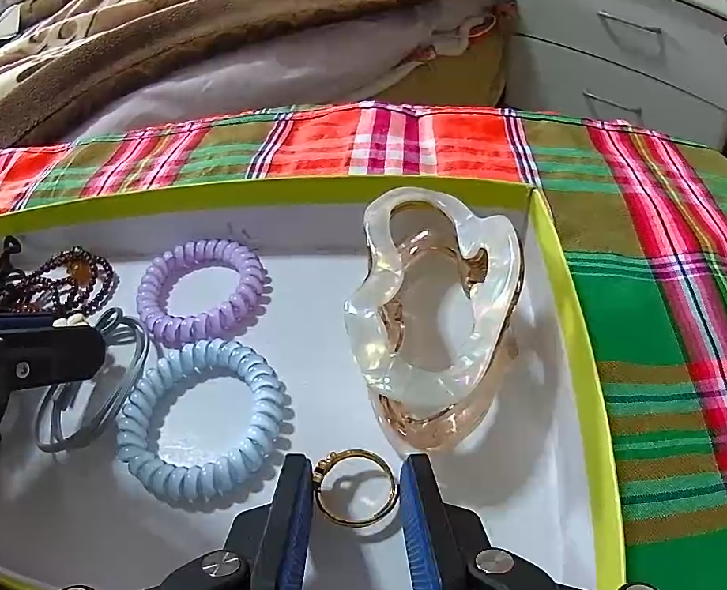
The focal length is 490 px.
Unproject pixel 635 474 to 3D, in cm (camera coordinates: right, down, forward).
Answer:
(8.4, 5.2, 12.4)

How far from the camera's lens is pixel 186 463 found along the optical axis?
133 millimetres

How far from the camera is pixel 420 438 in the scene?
4.95 inches

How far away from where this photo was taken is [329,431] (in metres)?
0.139

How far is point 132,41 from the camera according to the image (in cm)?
44.8

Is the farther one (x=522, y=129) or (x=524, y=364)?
(x=522, y=129)

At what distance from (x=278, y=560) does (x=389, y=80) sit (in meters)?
0.648

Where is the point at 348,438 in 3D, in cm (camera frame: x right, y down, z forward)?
(-0.4, 4.2, 13.7)

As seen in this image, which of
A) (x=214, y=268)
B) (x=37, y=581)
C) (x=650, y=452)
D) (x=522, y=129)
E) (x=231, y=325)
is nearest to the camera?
(x=37, y=581)

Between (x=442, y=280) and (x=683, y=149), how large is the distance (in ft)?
0.705

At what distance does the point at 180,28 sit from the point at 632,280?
0.530 m

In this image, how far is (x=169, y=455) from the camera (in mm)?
134

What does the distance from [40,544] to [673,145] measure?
376mm

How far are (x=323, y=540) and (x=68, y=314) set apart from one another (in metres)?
0.139

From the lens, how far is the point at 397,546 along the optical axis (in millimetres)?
114

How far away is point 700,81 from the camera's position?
538 millimetres

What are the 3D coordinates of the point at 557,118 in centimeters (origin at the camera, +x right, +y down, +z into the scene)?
(11.7, -11.0, 26.7)

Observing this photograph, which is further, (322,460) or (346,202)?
(346,202)

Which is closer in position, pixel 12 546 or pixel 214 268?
pixel 12 546

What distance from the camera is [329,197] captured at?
0.181m

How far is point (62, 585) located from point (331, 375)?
109 millimetres

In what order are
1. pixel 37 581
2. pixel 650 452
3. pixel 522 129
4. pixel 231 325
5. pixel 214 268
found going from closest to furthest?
pixel 37 581 → pixel 650 452 → pixel 231 325 → pixel 214 268 → pixel 522 129

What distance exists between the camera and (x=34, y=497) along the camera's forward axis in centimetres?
12.3
